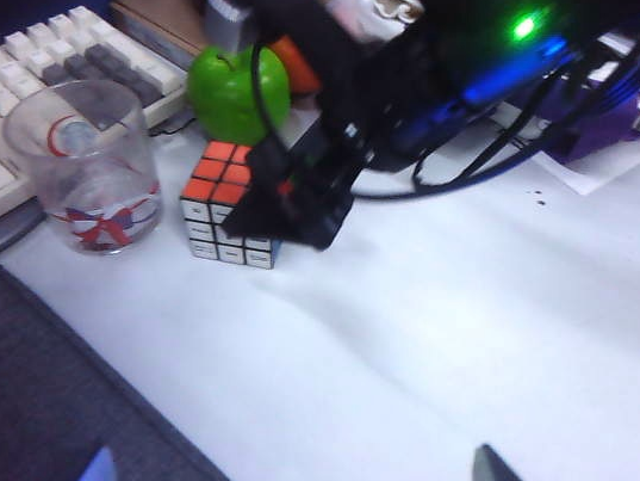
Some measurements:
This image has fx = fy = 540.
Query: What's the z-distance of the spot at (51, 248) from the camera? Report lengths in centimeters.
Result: 38.7 centimeters from the camera.
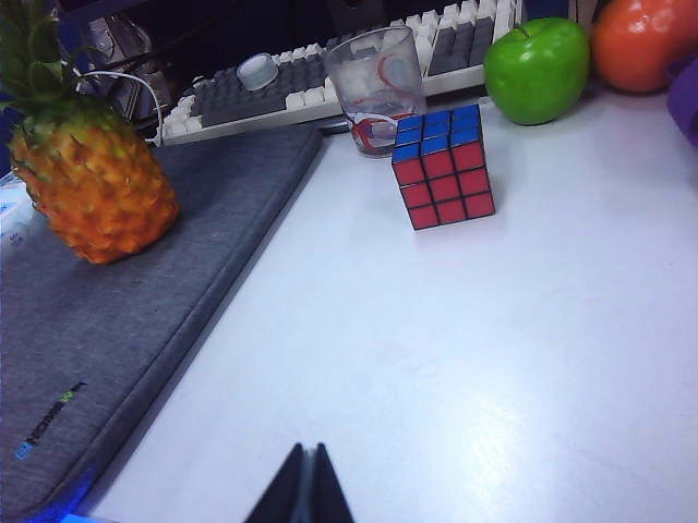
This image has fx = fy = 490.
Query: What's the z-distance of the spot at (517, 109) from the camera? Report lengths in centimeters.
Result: 40.8 centimeters from the camera.
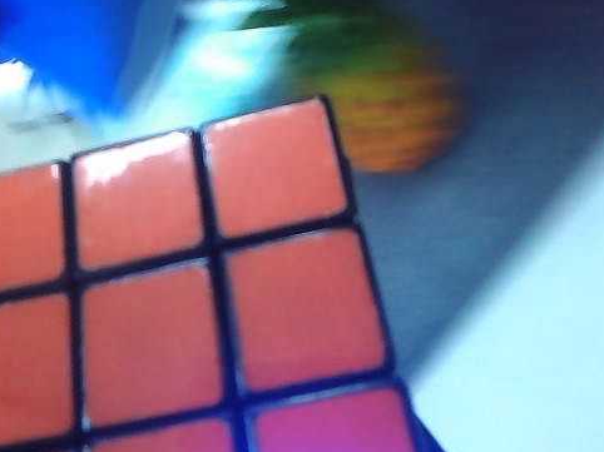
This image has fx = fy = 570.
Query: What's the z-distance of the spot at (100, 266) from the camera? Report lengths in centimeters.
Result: 7.9 centimeters from the camera.
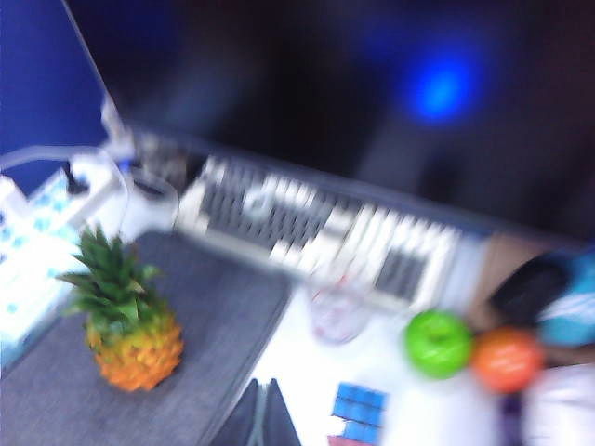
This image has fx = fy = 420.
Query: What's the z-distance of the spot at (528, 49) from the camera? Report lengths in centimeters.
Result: 32.7 centimeters from the camera.
